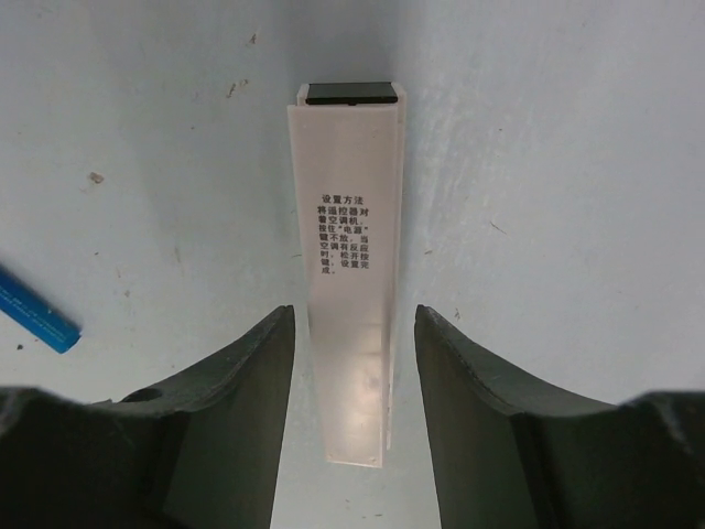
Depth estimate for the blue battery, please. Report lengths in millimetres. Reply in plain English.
The blue battery is at a depth of 166 millimetres.

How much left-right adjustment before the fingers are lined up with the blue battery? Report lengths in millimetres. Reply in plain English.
Centering the tool tip on the blue battery calls for a sideways translation of 131 millimetres left.

